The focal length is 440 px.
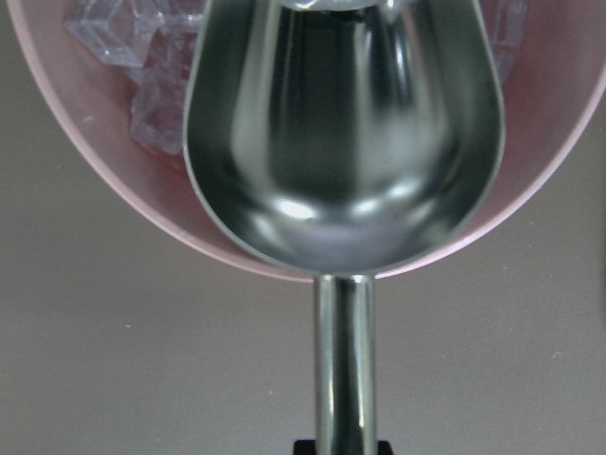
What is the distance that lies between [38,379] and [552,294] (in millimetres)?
292

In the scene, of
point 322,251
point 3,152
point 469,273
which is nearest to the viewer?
point 322,251

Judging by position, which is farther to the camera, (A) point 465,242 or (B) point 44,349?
(B) point 44,349

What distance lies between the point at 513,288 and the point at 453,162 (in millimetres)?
144

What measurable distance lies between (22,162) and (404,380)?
236 millimetres

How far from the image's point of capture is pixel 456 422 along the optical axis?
25.9 cm

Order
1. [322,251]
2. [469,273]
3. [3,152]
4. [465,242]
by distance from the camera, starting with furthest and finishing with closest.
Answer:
[469,273], [3,152], [465,242], [322,251]

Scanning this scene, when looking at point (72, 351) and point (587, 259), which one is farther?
point (587, 259)

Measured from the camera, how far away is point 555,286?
261mm

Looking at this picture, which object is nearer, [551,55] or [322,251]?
[322,251]

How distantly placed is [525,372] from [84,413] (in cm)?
25.2

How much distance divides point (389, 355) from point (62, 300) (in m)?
0.179

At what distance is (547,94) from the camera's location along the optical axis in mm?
185

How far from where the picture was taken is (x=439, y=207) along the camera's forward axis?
0.477ft

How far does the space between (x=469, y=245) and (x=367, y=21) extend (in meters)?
0.155

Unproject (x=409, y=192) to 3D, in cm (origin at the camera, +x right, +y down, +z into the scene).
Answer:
(3.5, -1.1, 14.6)

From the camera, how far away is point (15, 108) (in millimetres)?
217

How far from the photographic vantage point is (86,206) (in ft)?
0.736

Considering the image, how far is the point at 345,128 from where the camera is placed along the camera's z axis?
14.2cm

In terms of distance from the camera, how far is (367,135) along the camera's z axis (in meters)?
0.143

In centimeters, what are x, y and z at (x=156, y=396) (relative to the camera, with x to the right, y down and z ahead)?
(-8.0, 9.2, 23.6)

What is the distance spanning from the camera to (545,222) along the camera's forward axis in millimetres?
257

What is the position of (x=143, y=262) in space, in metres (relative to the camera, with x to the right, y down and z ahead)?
(-0.084, 0.019, 0.230)
